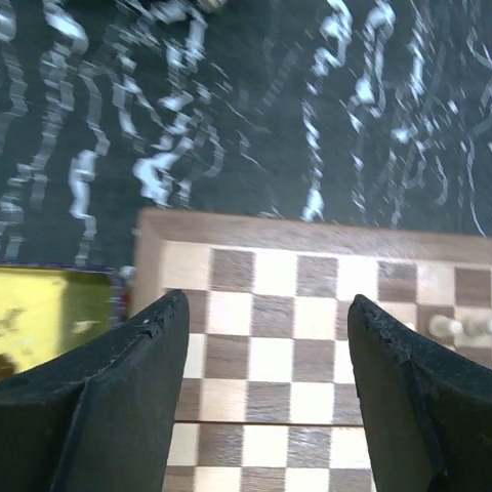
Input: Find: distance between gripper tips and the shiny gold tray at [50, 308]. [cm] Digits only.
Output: 22.6
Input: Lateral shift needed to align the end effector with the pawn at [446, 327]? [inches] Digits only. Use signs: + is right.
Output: 5.1
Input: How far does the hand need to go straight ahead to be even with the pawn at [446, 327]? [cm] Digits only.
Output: 8.2
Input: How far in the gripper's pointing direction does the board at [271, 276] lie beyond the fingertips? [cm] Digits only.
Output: 10.6
